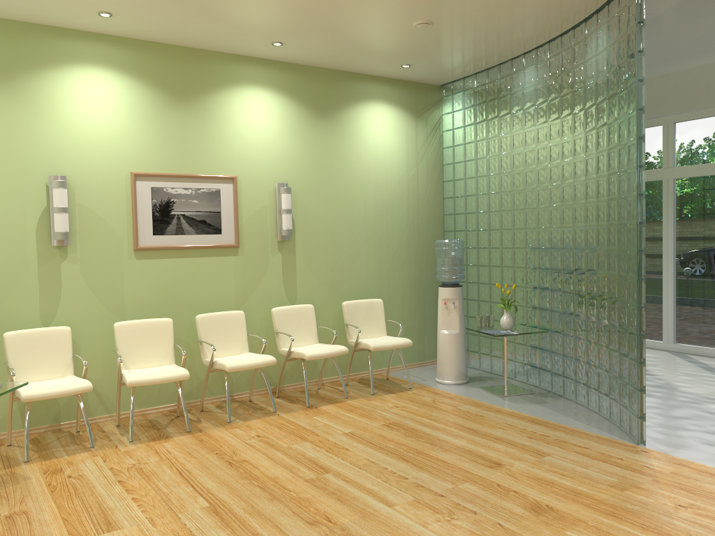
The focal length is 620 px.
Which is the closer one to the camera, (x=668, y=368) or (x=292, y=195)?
(x=292, y=195)

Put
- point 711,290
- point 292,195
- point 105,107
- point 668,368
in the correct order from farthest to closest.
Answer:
point 711,290
point 668,368
point 292,195
point 105,107

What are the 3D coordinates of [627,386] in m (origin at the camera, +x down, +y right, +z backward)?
(0.89, 2.03, -4.67)

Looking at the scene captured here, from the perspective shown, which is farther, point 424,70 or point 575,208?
point 424,70

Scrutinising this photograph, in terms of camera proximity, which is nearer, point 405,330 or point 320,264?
point 320,264

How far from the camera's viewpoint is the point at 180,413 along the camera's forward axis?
559 cm

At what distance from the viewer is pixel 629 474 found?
3929 millimetres

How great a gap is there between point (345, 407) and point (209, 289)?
1.71 metres

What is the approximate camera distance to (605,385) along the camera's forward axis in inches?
201

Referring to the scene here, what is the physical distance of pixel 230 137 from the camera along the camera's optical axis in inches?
235

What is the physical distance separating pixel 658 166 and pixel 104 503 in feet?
24.3

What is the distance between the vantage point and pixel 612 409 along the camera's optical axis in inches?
197

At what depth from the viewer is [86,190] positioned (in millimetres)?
5278

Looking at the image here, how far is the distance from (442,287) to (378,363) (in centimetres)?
124

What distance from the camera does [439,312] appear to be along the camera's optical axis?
6505 mm

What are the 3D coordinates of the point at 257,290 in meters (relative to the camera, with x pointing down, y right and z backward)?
(0.23, -1.00, -6.18)

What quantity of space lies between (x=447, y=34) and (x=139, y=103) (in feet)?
9.26

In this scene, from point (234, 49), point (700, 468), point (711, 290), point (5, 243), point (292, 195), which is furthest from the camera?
point (711, 290)

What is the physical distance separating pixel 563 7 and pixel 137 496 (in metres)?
4.74

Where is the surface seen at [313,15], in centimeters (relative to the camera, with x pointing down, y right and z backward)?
(-204, -35, -499)

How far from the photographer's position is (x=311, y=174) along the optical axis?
649cm

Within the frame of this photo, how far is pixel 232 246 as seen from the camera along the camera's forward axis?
6.00 metres

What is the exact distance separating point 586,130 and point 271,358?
3.37m
